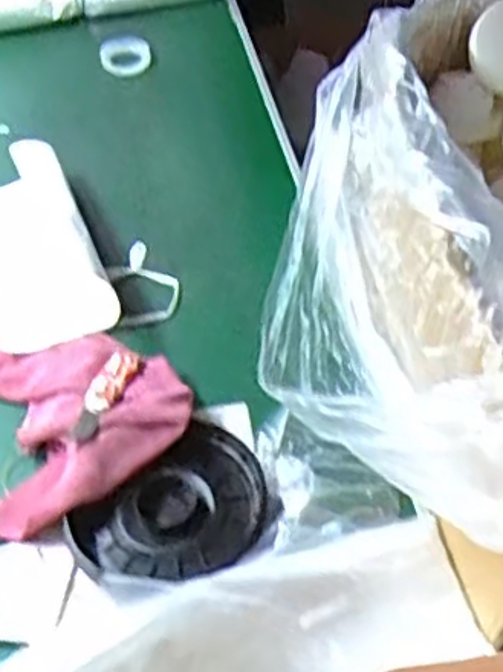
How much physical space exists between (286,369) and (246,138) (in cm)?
36.4

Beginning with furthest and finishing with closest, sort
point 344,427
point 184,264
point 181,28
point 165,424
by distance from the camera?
point 181,28
point 184,264
point 165,424
point 344,427

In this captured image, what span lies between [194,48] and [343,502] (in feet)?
2.184

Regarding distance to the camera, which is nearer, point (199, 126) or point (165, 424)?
point (165, 424)

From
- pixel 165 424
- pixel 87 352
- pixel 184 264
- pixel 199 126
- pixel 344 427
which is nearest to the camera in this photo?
pixel 344 427

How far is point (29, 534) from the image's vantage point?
639 millimetres

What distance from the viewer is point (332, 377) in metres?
0.707

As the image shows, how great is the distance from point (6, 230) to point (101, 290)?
4.88 inches

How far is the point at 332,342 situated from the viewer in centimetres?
72.0

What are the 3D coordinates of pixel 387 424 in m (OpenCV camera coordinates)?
(0.089, 0.058, 0.566)

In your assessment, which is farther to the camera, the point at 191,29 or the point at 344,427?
the point at 191,29

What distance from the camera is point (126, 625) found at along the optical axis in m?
0.519

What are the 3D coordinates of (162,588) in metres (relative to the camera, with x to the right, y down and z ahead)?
(-0.053, 0.152, 0.530)

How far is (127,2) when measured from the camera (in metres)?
1.125

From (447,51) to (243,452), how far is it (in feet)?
1.448

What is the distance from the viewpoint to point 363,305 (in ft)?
2.366

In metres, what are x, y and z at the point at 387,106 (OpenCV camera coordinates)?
(0.113, -0.189, 0.723)

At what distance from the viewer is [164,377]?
0.709m

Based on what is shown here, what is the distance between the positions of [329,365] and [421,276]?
0.134 meters

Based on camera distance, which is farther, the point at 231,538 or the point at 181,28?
the point at 181,28

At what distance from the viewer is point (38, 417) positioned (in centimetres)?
69.4

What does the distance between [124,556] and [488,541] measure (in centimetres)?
26.6

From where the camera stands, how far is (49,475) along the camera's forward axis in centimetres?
65.6
